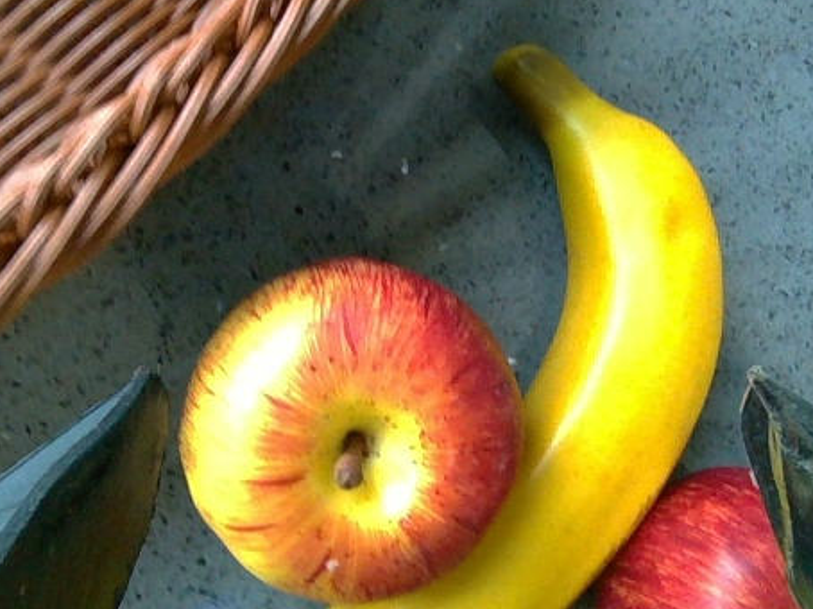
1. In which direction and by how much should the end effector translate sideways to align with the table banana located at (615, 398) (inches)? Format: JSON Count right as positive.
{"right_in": 2}
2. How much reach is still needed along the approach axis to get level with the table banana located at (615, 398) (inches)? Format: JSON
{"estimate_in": 2}
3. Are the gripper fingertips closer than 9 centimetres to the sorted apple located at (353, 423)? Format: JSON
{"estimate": true}
